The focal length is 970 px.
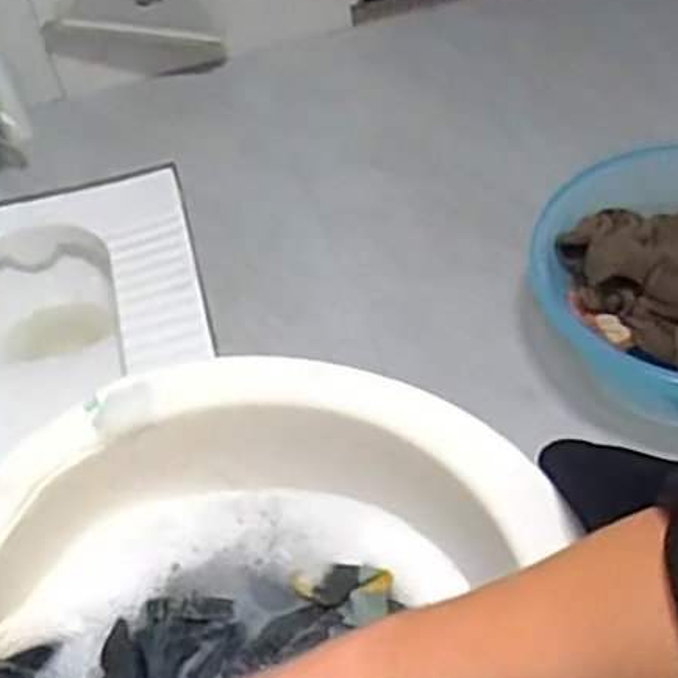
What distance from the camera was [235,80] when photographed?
1574 millimetres

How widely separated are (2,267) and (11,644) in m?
0.722

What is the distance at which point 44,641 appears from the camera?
818mm

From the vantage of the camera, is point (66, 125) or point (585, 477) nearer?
point (585, 477)

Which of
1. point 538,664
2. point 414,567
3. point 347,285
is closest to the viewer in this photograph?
point 538,664

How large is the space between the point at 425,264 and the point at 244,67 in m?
0.573

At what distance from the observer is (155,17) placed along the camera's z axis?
4.894 ft

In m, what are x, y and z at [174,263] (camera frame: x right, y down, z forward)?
(-0.216, -0.100, 1.298)

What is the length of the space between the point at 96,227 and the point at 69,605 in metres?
0.691

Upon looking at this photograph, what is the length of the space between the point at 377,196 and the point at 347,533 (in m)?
0.574

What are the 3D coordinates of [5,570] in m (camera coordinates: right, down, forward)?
(-0.268, 0.187, 0.815)

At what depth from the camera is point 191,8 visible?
1492 millimetres

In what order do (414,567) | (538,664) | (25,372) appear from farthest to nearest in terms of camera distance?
(25,372) > (414,567) > (538,664)

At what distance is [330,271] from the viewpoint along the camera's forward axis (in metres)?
1.215

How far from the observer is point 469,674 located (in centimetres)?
40.8

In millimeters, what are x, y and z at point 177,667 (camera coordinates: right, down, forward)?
(-130, 265, 808)

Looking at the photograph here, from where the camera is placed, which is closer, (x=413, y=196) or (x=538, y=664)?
(x=538, y=664)

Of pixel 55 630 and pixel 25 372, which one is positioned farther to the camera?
pixel 25 372

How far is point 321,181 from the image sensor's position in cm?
131.5

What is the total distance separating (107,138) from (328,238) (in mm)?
436

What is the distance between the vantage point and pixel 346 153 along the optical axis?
1362 mm

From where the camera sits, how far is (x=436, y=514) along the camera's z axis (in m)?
0.825

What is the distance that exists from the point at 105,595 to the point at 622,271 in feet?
1.990
